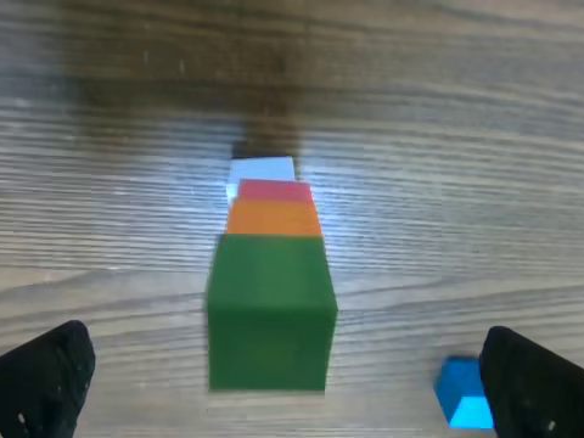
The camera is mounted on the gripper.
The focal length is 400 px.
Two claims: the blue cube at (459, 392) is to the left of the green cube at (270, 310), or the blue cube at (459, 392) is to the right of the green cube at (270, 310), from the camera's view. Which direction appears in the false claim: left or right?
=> left
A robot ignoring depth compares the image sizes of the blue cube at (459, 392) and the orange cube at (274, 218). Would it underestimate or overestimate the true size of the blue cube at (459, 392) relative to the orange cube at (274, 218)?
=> underestimate
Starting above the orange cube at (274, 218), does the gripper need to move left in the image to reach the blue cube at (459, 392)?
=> no
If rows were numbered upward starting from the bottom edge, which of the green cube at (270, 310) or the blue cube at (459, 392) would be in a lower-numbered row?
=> the blue cube
